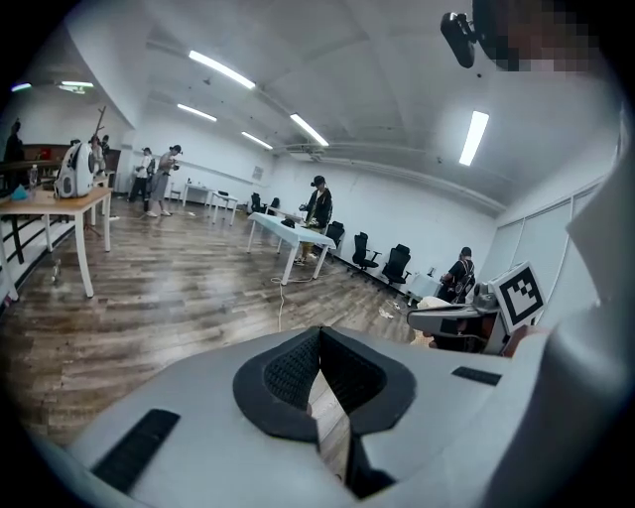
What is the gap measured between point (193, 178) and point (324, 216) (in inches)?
236.67

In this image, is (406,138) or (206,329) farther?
(406,138)

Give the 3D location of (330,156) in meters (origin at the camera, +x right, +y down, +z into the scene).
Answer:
(0.426, -3.393, 4.708)

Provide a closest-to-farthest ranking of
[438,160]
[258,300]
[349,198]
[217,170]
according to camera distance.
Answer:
[258,300] < [438,160] < [349,198] < [217,170]

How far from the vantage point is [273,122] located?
4.188m

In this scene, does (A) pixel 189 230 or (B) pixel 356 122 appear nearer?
(A) pixel 189 230

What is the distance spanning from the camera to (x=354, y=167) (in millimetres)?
4446

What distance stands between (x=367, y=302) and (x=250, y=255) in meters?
2.308

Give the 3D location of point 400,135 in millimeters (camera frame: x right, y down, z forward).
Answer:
(2106, -3034, 2987)

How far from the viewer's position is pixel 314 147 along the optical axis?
4.695 meters

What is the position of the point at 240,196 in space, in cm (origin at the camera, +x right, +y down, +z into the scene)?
(-387.6, -277.1, 667.4)

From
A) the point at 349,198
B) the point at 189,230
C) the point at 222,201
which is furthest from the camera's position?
the point at 222,201

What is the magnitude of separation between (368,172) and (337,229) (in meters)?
2.062

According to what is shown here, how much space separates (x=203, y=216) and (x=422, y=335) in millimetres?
5637

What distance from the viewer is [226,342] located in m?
0.935

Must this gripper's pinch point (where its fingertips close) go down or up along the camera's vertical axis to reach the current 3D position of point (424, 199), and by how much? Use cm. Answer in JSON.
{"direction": "up", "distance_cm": 140.8}

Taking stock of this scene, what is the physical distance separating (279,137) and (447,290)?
295.45 inches

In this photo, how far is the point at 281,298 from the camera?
1792mm

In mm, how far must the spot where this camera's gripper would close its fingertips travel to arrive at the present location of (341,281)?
3006

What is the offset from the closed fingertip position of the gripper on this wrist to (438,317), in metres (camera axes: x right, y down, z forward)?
(0.157, 0.037, 0.054)

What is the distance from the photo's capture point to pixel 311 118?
3580 mm

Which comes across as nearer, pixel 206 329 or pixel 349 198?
pixel 206 329

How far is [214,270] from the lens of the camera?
175.4 cm

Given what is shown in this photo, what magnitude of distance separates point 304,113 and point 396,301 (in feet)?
18.228

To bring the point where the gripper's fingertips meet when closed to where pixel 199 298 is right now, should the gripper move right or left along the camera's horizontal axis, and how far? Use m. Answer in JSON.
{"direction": "left", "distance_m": 1.173}

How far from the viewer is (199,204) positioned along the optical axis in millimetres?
5301

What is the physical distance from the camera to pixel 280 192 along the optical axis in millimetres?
6653
